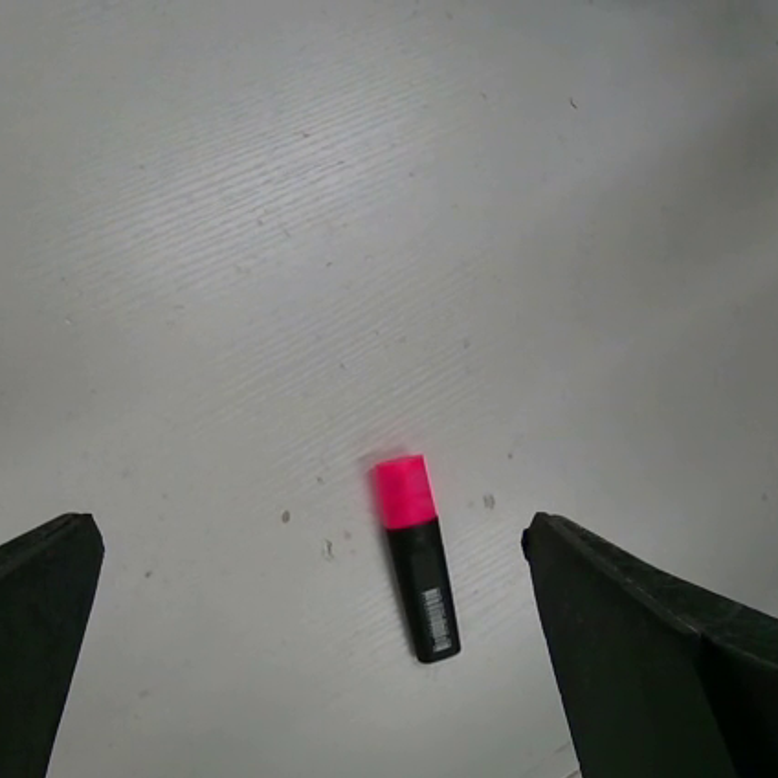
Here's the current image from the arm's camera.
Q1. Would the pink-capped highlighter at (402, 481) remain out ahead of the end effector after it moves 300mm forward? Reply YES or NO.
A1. NO

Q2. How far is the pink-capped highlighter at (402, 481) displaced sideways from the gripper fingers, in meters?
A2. Roughly 0.04m to the right for the pink-capped highlighter at (402, 481).

